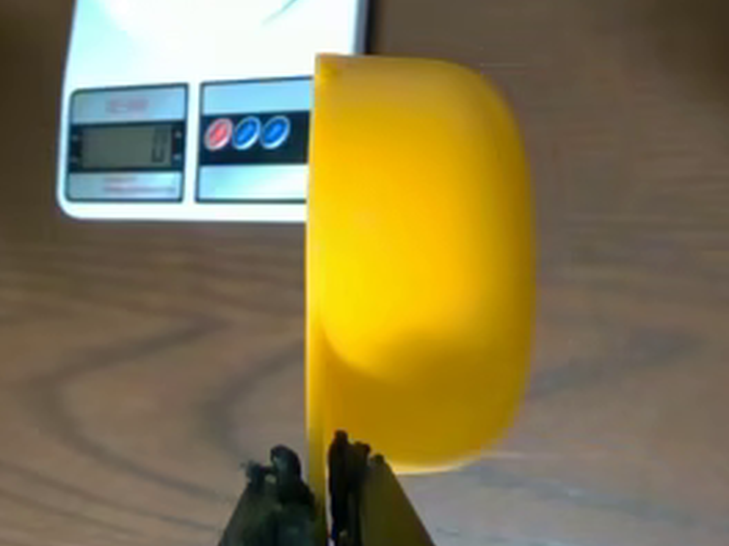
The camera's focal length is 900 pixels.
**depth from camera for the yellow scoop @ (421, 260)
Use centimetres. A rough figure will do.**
11 cm

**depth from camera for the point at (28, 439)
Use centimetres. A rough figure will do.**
43 cm

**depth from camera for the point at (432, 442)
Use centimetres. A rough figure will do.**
11 cm

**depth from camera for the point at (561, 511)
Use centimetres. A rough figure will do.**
35 cm

